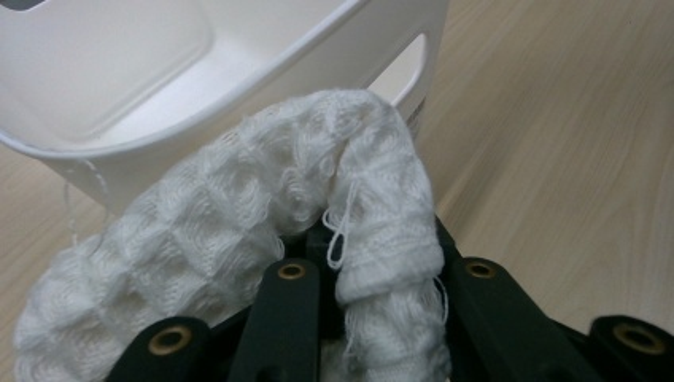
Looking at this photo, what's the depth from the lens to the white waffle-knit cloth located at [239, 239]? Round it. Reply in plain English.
I'd say 3 inches.
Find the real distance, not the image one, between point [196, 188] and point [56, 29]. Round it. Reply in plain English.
roughly 11 inches
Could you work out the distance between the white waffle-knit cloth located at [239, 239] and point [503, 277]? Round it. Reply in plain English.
Straight line: 2 inches.
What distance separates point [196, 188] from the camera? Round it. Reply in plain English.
About 3 inches.
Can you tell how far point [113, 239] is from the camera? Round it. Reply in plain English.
I'd say 3 inches.
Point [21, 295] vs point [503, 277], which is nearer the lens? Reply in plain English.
I'd say point [503, 277].
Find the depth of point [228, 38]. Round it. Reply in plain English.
The depth is 12 inches.
